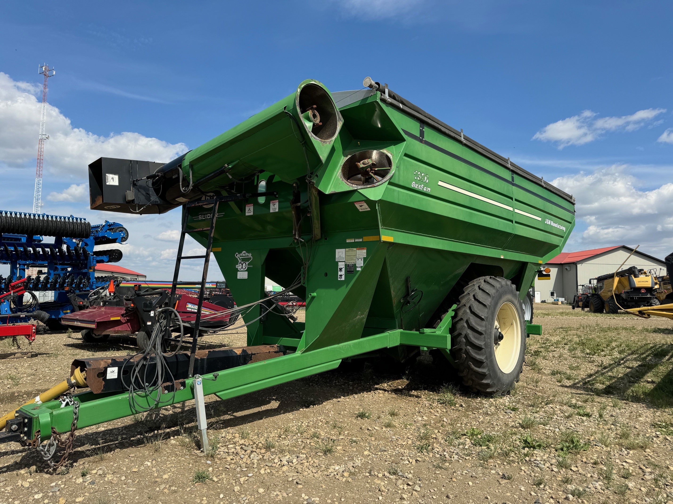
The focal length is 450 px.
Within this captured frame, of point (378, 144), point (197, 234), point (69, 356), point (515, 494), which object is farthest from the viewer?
point (69, 356)

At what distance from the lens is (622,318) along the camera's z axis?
18188mm

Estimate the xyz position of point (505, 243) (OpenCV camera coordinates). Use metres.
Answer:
(2.37, -0.11, 6.28)

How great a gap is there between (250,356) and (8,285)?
10.0 meters

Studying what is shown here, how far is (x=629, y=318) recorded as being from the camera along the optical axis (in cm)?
1862

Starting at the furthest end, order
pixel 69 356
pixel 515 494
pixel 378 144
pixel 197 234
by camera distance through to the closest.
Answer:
pixel 69 356, pixel 197 234, pixel 378 144, pixel 515 494

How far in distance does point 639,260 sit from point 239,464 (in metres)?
44.7

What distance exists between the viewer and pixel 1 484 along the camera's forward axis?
2850 mm

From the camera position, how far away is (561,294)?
38.9m

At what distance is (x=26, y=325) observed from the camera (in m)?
7.77

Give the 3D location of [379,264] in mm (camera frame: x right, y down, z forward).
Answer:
(413, 122, 4344)

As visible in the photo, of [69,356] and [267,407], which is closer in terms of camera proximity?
[267,407]

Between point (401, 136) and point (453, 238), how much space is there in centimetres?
147

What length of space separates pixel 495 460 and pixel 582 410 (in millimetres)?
1771

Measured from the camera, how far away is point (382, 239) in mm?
4141

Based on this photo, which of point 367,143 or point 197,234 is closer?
point 367,143

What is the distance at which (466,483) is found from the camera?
9.93 feet

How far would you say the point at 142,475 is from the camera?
3012 mm

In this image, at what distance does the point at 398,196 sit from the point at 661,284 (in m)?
19.3

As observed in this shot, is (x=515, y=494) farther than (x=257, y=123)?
No

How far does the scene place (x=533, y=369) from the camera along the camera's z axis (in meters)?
6.79

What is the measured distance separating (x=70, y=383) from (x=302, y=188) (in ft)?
8.19

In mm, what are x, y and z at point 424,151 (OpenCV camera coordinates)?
(918, -1051, 4664)
